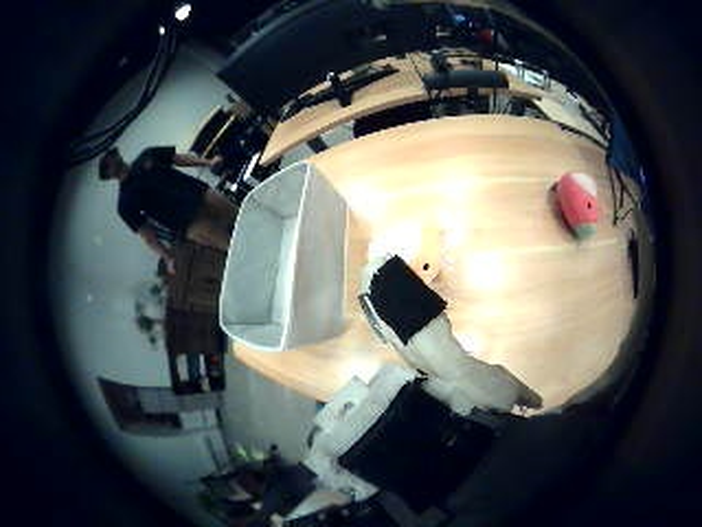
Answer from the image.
distance from camera to point (268,240): 44 centimeters
the pale grey rectangular container @ (275,260) depth (from camera): 45 centimeters
farther object (point (213,258) | point (479,187)): point (213,258)
